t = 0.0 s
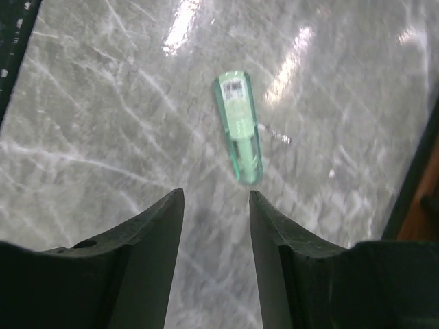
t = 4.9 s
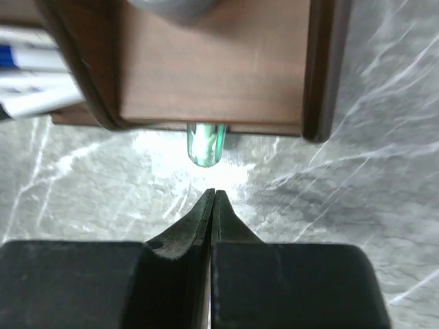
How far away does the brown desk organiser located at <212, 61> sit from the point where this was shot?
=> 89 mm
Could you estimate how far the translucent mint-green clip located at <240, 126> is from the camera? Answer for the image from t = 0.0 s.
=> 201 mm
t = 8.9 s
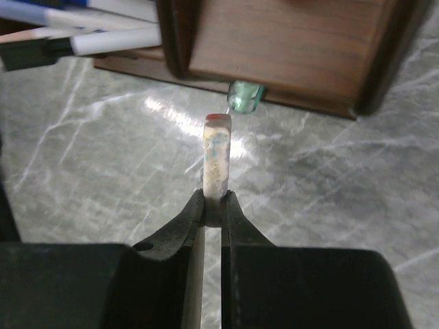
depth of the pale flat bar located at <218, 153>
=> 120 mm
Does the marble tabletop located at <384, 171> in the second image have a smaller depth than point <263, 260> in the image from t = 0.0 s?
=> No
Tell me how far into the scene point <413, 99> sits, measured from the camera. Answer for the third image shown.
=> 165 mm
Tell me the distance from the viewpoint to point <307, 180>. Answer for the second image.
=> 176 mm
